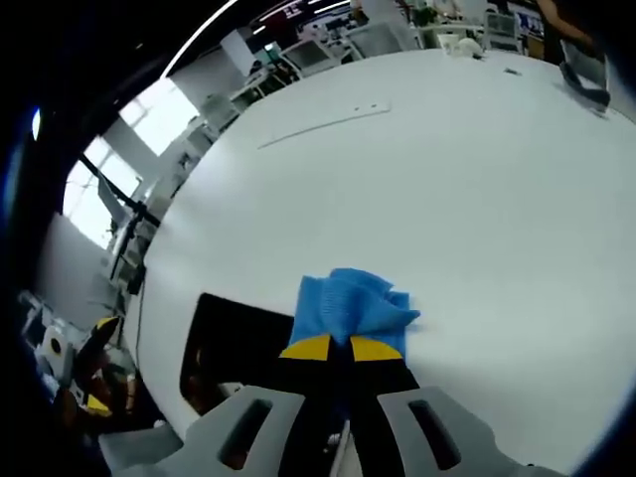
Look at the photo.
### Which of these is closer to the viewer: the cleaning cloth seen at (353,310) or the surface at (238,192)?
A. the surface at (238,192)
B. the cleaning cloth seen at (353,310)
B

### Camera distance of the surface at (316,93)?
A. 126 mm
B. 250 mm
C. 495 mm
C

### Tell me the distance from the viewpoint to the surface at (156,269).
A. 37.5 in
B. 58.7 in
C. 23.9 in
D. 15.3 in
D

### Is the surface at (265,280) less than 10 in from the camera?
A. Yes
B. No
A

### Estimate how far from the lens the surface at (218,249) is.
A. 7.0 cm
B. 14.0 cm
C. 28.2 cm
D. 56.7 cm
C

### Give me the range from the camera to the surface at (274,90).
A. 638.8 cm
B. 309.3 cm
B

